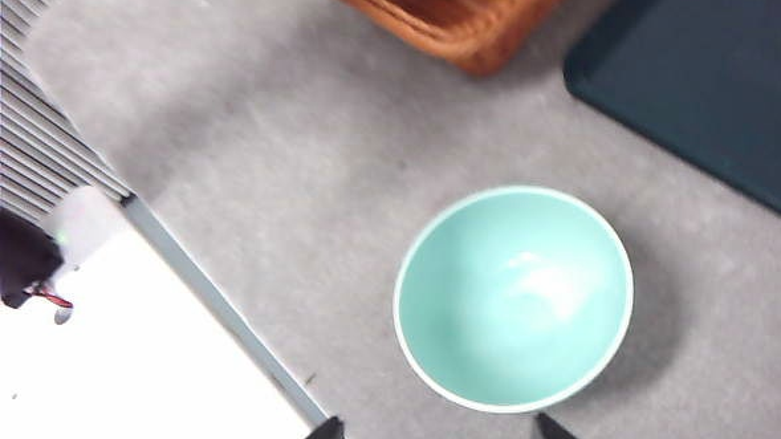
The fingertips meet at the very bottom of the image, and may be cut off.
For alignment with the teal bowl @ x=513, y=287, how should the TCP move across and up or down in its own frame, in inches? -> right by 1.8, then down by 2.1
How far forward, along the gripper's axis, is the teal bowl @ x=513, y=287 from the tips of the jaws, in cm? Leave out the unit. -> 22.8
